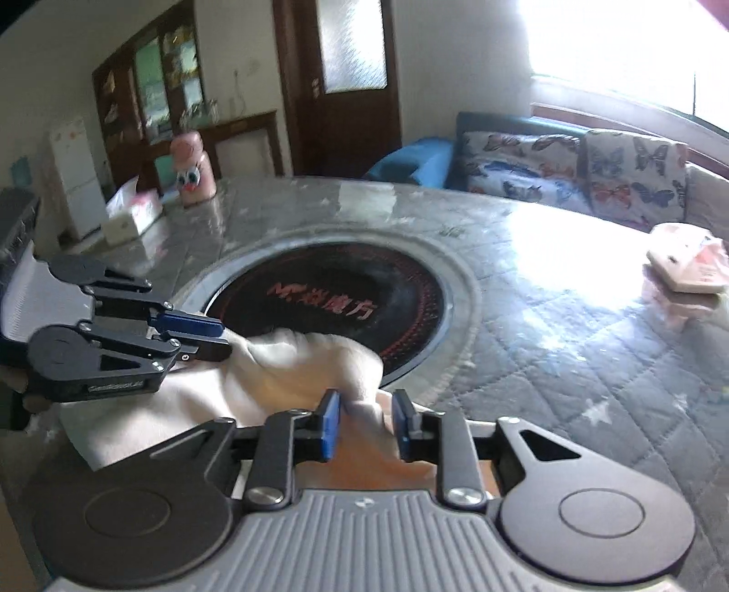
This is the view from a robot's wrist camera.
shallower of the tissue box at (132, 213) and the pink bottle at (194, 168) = the tissue box
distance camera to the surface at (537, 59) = 1.7 m
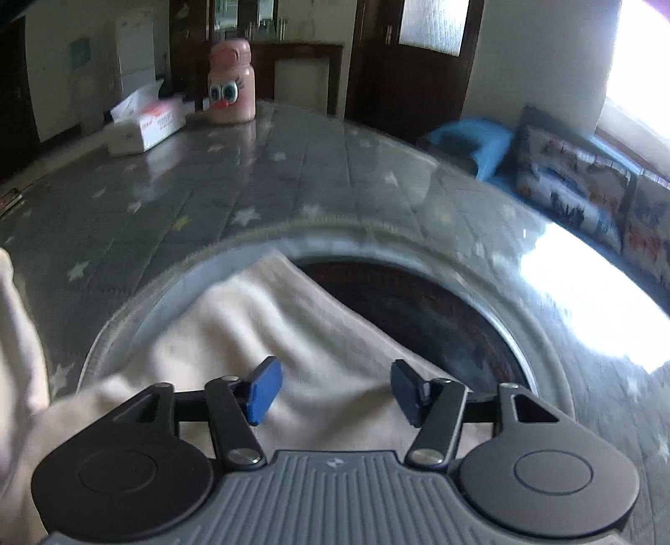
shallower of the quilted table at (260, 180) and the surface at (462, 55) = the quilted table at (260, 180)
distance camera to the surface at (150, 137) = 0.4 m
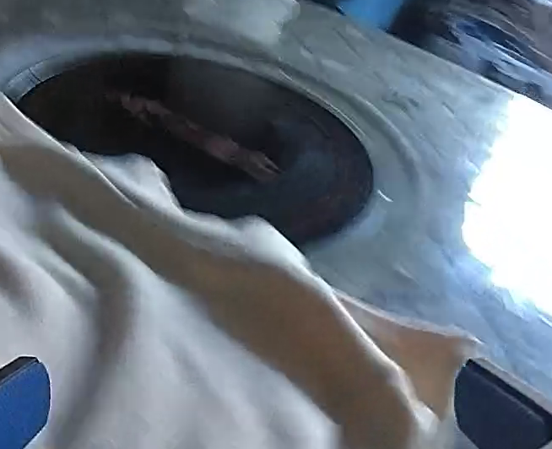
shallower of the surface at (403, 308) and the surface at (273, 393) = the surface at (273, 393)
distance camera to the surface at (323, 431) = 0.2 m
